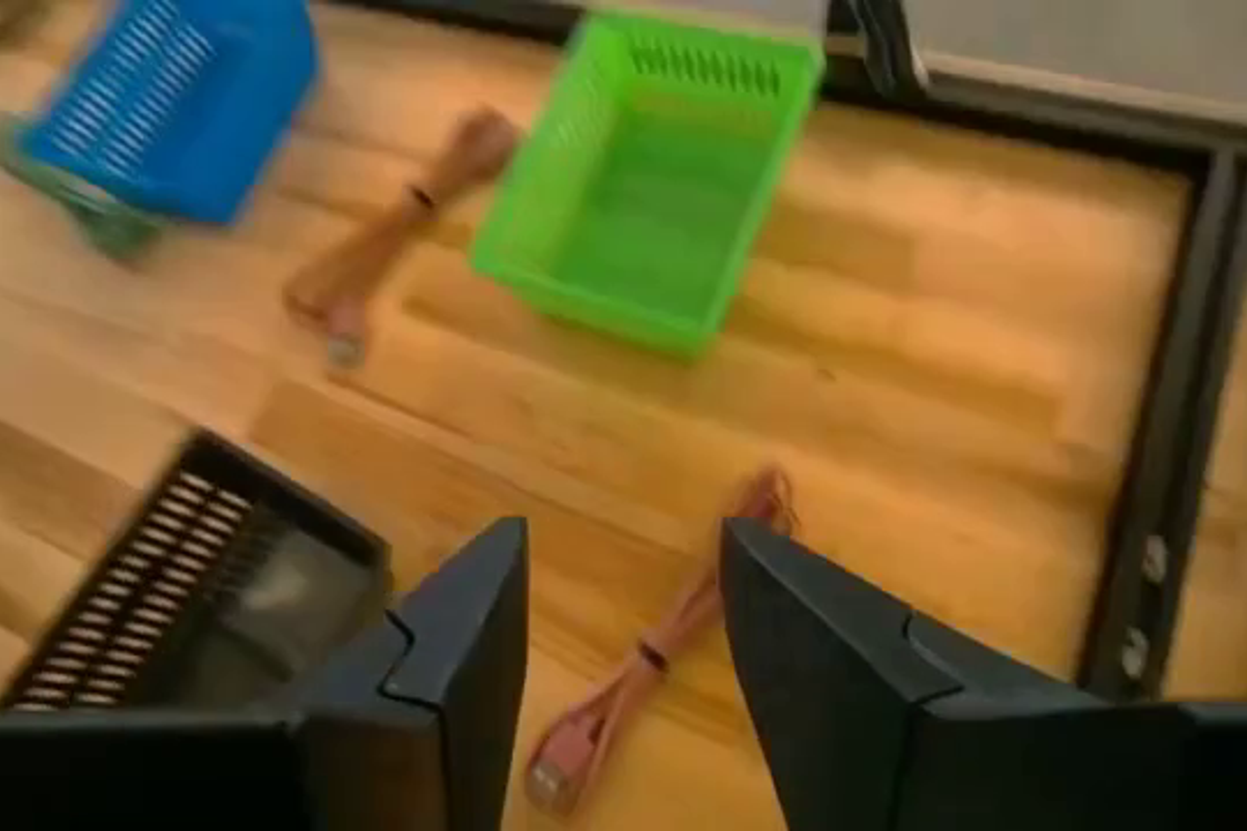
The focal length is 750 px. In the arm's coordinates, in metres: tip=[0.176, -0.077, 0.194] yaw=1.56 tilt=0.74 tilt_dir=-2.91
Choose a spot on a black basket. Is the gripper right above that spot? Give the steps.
Black basket: pixel (162, 638)
Going straight down, the gripper lands at: (703, 641)
Error right in the image ≈ -0.246 m
Error up in the image ≈ 0.001 m
Image right, in the arm's axes = (cos(yaw), sin(yaw)) = (cos(1.56), sin(1.56)) = (0.011, 1.000)
Image up, in the arm's axes = (-sin(yaw), cos(yaw)) = (-1.000, 0.011)
Move = error right * image right + error up * image up = -0.246 * (0.011, 1.000) + 0.001 * (-1.000, 0.011) = (-0.004, -0.246) m
Target = tip + move = (0.176, -0.077) + (-0.004, -0.246) = (0.172, -0.323) m
Length of the move = sqrt((-0.004)^2 + (-0.246)^2) = 0.246 m
Lined up (within 0.02 m)? 0.246 >= 0.02, so no
